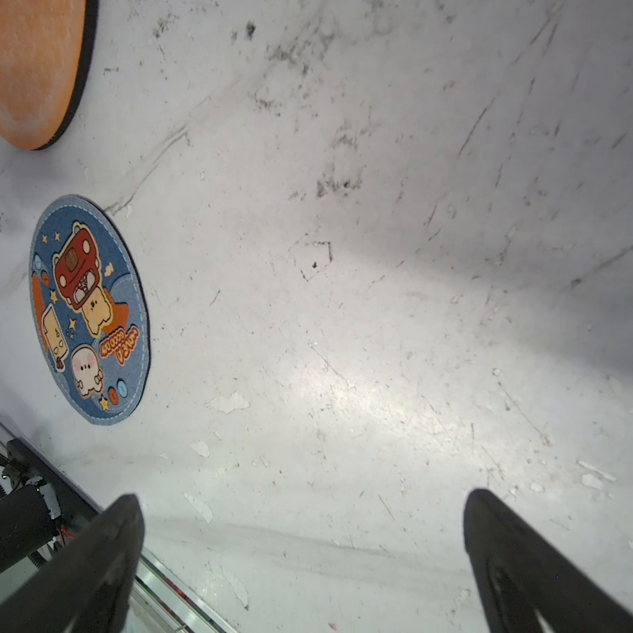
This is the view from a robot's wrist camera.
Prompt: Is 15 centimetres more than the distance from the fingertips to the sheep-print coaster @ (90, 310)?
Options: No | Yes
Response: No

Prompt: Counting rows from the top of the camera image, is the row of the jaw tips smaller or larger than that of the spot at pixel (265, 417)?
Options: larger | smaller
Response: larger

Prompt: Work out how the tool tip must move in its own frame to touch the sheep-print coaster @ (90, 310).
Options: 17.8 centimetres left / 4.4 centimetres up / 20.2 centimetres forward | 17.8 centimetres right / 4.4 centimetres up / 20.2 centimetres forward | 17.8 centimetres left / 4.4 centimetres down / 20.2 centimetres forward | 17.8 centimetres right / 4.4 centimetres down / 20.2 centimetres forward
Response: 17.8 centimetres left / 4.4 centimetres down / 20.2 centimetres forward

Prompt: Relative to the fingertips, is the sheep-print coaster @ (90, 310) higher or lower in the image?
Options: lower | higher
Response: higher

